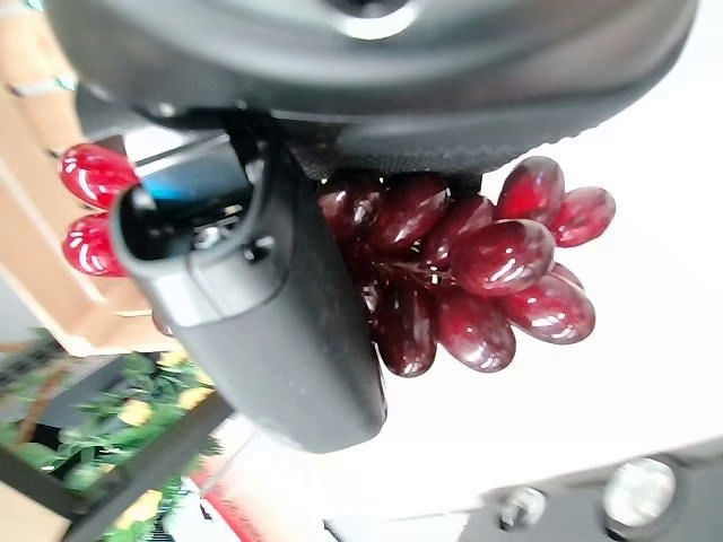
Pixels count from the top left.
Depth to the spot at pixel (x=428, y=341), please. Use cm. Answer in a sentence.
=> The range from the camera to the spot at pixel (x=428, y=341) is 9.4 cm.
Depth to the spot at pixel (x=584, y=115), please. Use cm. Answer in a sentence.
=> The range from the camera to the spot at pixel (x=584, y=115) is 5.5 cm.
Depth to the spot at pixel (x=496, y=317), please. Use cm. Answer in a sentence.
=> The range from the camera to the spot at pixel (x=496, y=317) is 9.4 cm.
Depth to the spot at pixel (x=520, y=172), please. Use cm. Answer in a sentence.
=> The range from the camera to the spot at pixel (x=520, y=172) is 10.2 cm.
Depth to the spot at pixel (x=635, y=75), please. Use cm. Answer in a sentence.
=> The range from the camera to the spot at pixel (x=635, y=75) is 5.0 cm.
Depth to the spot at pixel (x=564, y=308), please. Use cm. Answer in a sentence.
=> The range from the camera to the spot at pixel (x=564, y=308) is 9.0 cm.
